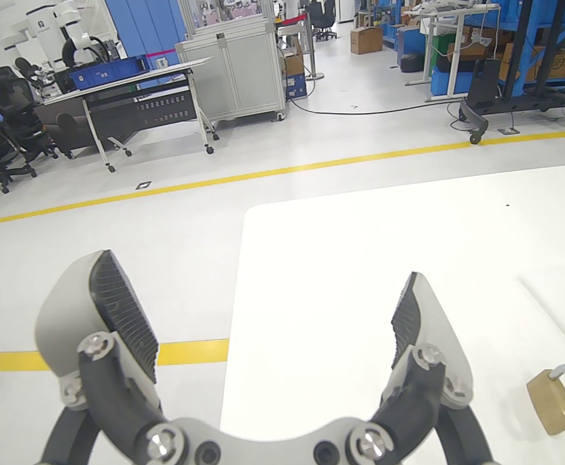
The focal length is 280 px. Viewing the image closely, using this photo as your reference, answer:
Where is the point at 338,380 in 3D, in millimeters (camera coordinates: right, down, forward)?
(56, 149, 268)

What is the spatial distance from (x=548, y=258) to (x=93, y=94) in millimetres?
3298

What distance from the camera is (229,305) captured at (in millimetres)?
1277

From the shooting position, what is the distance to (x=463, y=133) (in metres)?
2.238

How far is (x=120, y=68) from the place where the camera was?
2.362m

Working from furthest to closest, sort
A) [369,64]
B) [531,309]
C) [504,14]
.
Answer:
[369,64] > [504,14] > [531,309]

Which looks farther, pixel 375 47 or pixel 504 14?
pixel 375 47

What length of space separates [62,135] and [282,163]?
268.6 centimetres

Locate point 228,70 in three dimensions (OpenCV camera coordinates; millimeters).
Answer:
(-534, -1602, 2892)

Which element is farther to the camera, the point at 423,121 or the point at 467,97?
the point at 423,121

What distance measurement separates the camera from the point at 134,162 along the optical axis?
9.514 ft

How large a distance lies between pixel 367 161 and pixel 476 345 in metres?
2.000

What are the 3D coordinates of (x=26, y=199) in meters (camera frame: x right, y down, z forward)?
(-2.607, -0.354, 2.710)

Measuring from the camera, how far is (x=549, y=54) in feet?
6.517

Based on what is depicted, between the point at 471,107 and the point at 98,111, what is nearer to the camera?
the point at 471,107

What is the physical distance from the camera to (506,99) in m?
2.134

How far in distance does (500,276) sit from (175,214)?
1.951 m

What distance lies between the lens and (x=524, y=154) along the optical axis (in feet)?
6.054

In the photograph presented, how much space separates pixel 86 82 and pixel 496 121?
11.132 feet

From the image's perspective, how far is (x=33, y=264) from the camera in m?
1.822

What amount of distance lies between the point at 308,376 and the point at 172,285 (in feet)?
4.362

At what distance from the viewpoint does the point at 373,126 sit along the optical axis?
8.574 ft

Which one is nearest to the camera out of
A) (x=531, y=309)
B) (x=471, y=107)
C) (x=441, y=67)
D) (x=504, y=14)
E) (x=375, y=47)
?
(x=531, y=309)
